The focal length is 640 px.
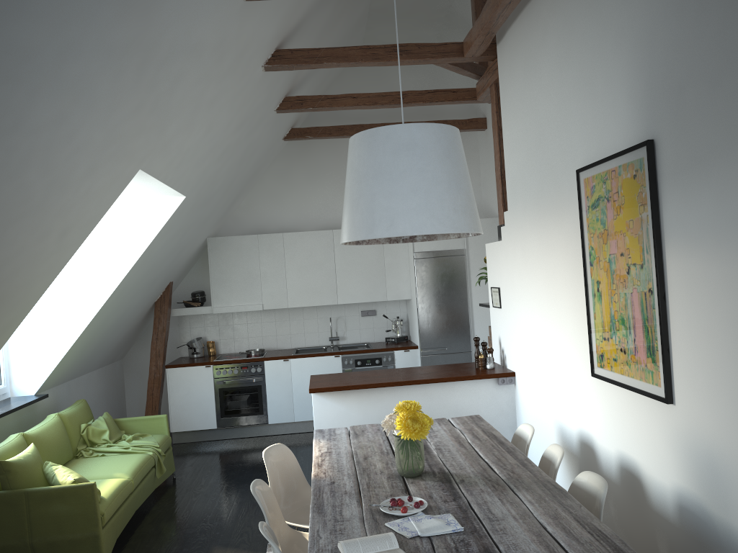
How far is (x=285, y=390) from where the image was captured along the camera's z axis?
739 cm

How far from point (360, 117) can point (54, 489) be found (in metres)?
5.72

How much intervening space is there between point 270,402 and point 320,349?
41.0 inches

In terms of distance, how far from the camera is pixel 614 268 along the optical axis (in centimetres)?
326

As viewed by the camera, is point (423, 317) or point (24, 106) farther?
point (423, 317)

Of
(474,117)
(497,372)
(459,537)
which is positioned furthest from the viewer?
(474,117)

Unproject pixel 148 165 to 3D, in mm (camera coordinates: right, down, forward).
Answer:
(-1476, -744, 4269)

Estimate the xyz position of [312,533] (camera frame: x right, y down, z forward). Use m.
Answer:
(-0.22, 1.02, 2.53)

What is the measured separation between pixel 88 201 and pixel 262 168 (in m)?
4.14

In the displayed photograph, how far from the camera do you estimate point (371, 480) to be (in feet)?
10.3

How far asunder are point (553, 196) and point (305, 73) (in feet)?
11.1

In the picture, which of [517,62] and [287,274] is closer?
[517,62]

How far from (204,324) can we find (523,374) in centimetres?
449

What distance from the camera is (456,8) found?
284 inches

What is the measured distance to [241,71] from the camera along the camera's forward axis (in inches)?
185

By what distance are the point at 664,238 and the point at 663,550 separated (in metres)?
1.48

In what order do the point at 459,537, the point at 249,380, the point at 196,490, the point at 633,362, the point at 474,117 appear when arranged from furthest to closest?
the point at 474,117
the point at 249,380
the point at 196,490
the point at 633,362
the point at 459,537

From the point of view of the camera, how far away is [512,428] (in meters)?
5.26

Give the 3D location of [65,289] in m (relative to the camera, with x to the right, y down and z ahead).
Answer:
(-2.63, 0.12, 5.54)

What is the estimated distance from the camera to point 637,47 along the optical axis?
2.94m

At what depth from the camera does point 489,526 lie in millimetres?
2482

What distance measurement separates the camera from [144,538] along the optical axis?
4.62 m

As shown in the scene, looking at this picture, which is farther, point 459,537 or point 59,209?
point 59,209
